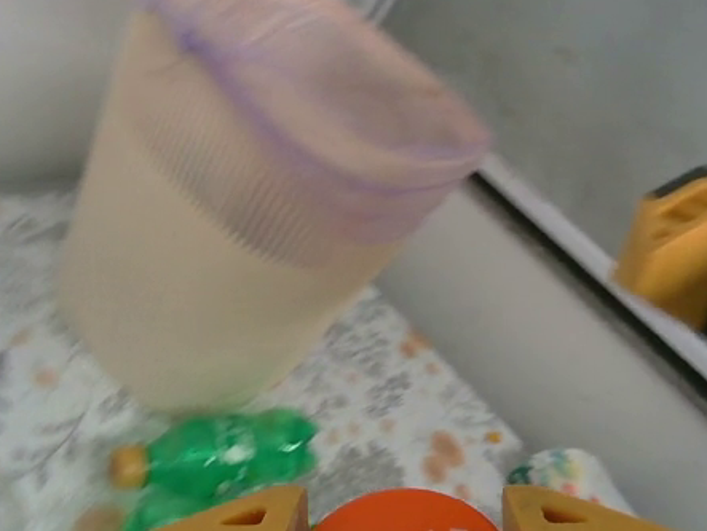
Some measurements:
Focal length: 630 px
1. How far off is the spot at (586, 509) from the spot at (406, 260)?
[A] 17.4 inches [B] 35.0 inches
[B] 35.0 inches
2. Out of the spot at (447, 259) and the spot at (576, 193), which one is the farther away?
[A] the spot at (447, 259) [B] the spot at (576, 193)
[A] the spot at (447, 259)
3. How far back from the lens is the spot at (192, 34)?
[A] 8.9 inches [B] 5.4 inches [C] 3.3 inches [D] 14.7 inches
[D] 14.7 inches
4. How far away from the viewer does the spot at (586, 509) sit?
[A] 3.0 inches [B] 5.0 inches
[A] 3.0 inches
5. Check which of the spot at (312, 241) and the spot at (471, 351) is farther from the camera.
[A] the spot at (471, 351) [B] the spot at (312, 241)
[A] the spot at (471, 351)
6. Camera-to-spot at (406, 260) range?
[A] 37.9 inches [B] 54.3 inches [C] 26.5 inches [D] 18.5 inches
[A] 37.9 inches
